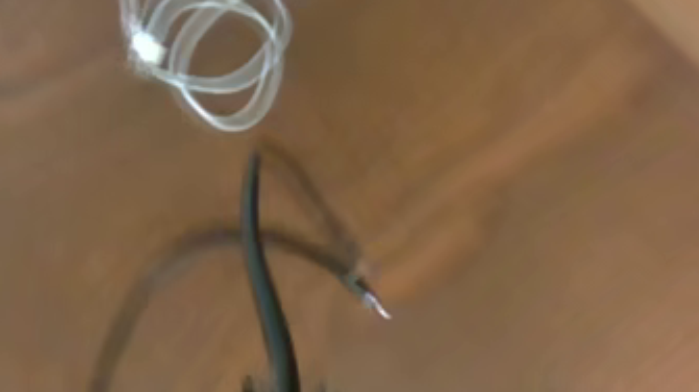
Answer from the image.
Query: How far does the camera sit from the spot at pixel (480,172) in cm? Answer in JSON.
Result: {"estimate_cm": 43.5}
Query: i need the depth for the spot at pixel (311,78)
Answer in cm. Answer in JSON.
Result: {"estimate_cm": 44.9}
Query: what depth is the spot at pixel (132,292) at
Answer in cm. Answer in JSON.
Result: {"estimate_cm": 40.1}
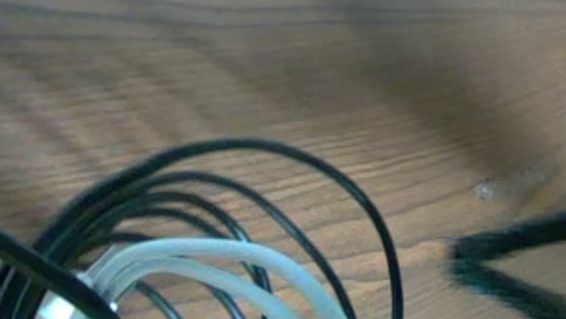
Query: How far does the camera sit from the spot at pixel (522,239) in cm? Answer in JSON.
Result: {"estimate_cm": 20.6}
Query: i need the depth for the spot at pixel (309,159)
Answer in cm. Answer in JSON.
Result: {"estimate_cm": 42.7}
Query: what depth is the spot at pixel (464,161) at
Answer in cm. Answer in JSON.
Result: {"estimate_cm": 48.0}
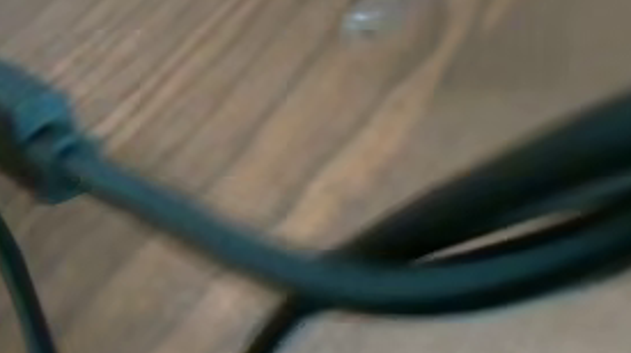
Query: How far does the camera sit from the spot at pixel (294,200) in cm? Answer in JSON.
Result: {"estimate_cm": 26.9}
Query: i need the depth for the spot at pixel (219,104)
Answer in cm. Answer in JSON.
Result: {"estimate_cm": 27.7}
Query: what depth is the spot at pixel (193,177) at
Answer in cm. Answer in JSON.
Result: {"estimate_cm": 26.3}
